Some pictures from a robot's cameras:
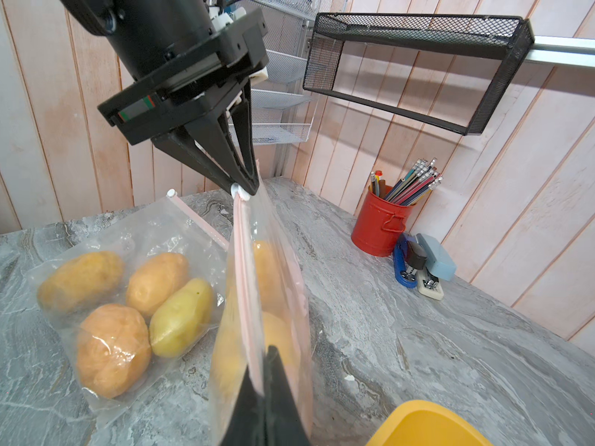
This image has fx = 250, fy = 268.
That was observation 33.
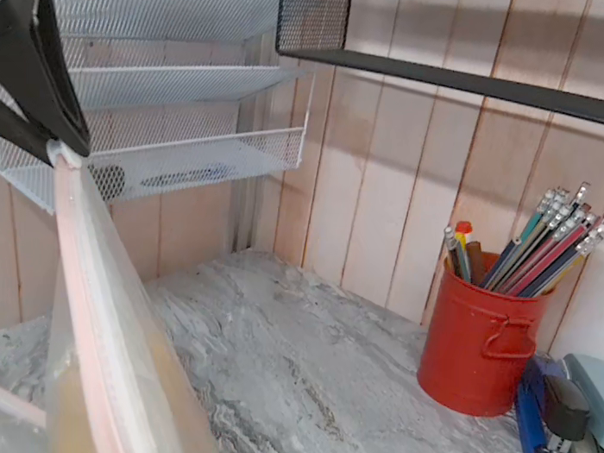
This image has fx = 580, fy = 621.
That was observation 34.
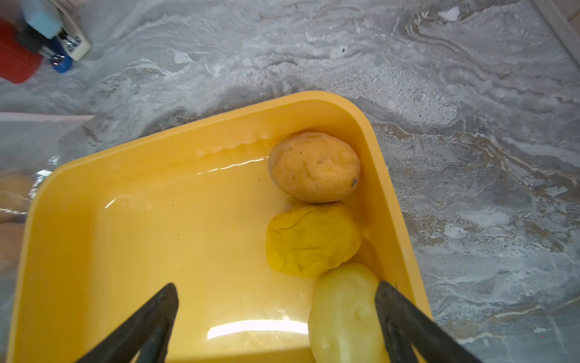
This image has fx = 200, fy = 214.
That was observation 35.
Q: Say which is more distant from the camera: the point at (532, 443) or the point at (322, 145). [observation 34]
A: It's the point at (322, 145).
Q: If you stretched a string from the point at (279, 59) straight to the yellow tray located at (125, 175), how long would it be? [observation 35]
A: Around 24.3 cm.
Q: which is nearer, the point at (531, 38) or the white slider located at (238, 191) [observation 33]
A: It looks like the white slider located at (238, 191) is nearer.
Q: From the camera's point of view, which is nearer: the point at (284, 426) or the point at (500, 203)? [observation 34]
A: The closer one is the point at (284, 426).
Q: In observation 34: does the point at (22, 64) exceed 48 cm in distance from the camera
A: No
